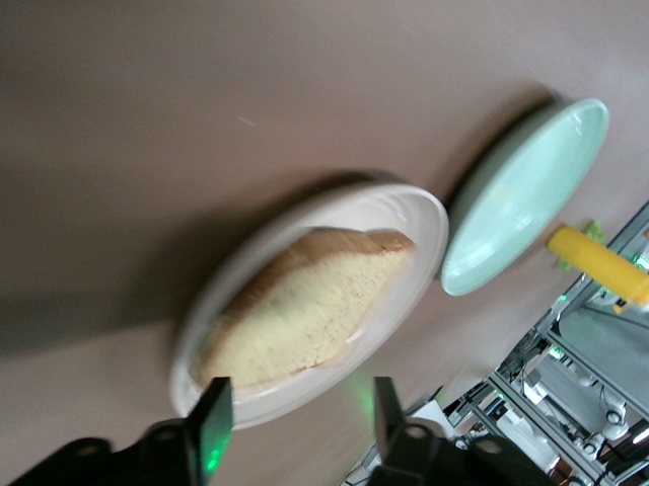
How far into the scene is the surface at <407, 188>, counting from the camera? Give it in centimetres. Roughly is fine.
22
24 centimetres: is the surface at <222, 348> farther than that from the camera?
Nope.
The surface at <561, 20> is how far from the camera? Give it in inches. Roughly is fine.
10
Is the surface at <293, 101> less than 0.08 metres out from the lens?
Nope.
